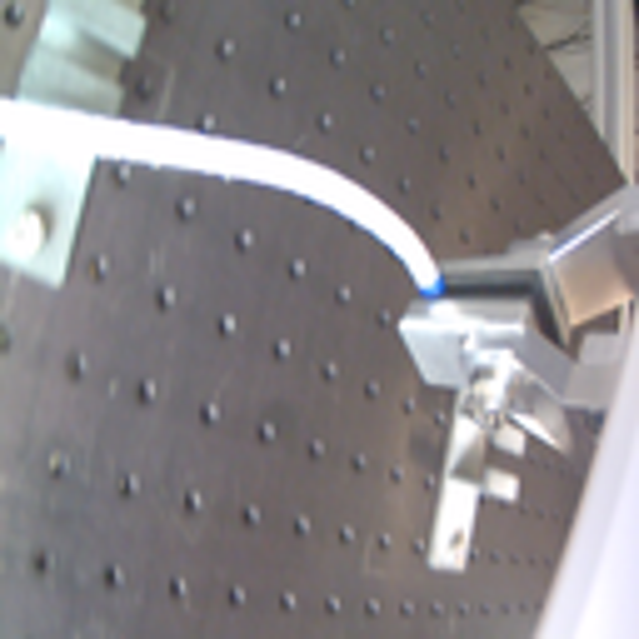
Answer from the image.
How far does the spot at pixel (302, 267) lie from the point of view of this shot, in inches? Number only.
8.3

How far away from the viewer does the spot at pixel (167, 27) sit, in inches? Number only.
6.9

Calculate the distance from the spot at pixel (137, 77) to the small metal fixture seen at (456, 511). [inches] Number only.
8.5

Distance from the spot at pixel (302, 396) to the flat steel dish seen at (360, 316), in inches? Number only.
not found

